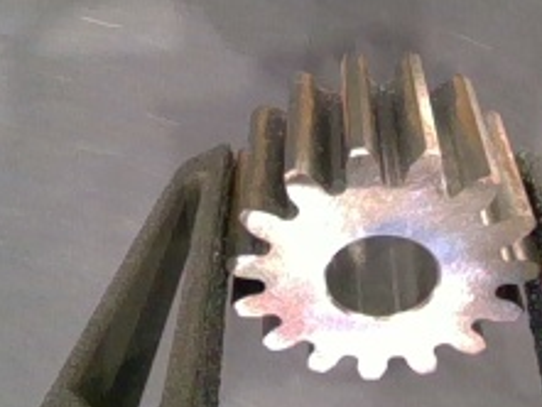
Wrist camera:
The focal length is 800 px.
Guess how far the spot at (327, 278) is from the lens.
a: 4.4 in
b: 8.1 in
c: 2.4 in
a
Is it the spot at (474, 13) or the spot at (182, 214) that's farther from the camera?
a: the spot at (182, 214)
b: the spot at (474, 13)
b
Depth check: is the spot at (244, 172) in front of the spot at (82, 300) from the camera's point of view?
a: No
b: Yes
b
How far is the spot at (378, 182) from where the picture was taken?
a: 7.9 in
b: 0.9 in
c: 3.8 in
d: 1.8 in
c
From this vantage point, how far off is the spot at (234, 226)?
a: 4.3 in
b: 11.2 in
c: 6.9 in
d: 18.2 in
a
